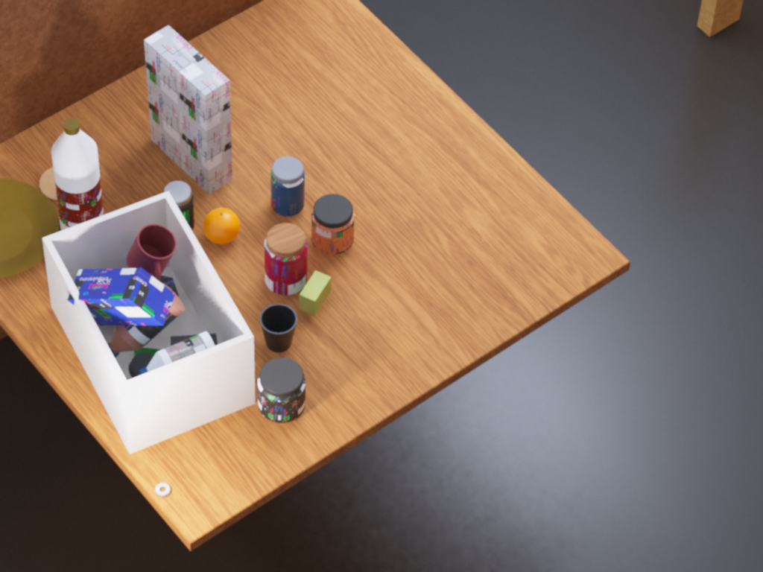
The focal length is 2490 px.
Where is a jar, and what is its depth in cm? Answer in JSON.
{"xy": [285, 259], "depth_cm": 479.9}
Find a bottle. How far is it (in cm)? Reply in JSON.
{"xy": [76, 176], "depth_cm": 479.4}
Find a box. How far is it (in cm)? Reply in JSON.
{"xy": [189, 109], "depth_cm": 488.5}
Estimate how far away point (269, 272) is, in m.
4.853
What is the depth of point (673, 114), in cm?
604.2
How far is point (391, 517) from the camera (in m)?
5.342
